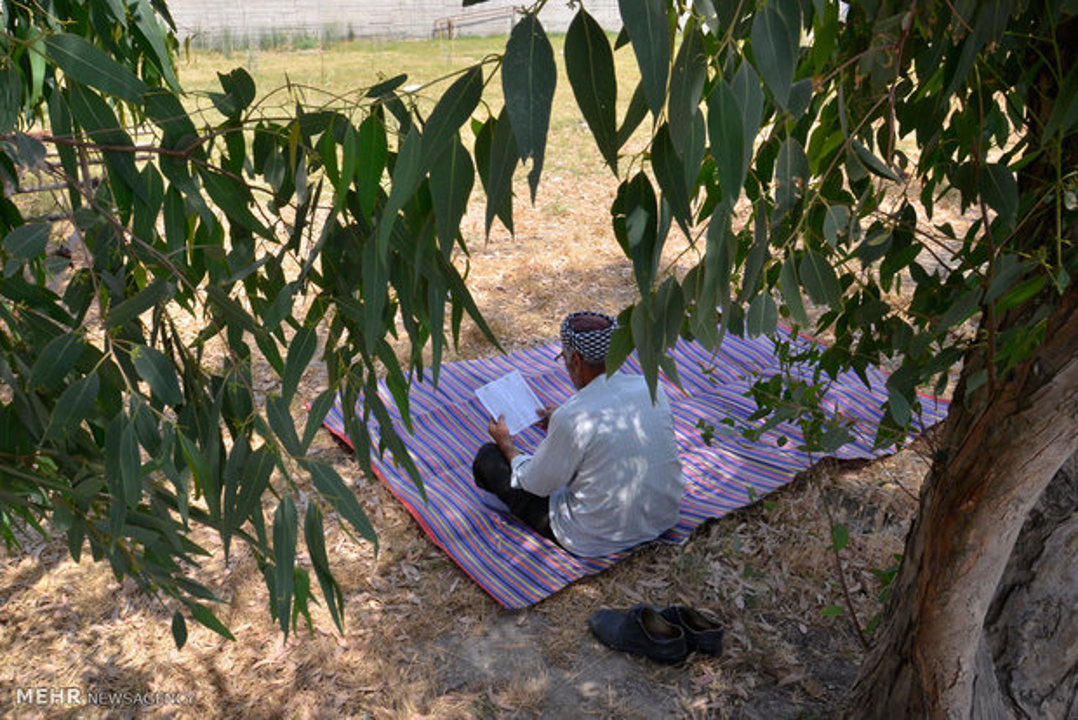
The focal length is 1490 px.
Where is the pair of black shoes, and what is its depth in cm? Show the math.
Position in the image: (658, 632)
Endpoints: (588, 625), (720, 639)
Apparent size = √((720 − 588)² + (639 − 625)²) = 133 px
True size ≈ 41.4 cm
Depth = focal length × true size / apparent size = 1490 × 41.4 / 133 = 463.8 cm
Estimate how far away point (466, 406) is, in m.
5.962
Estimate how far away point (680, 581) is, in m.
4.961
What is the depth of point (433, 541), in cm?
516.9
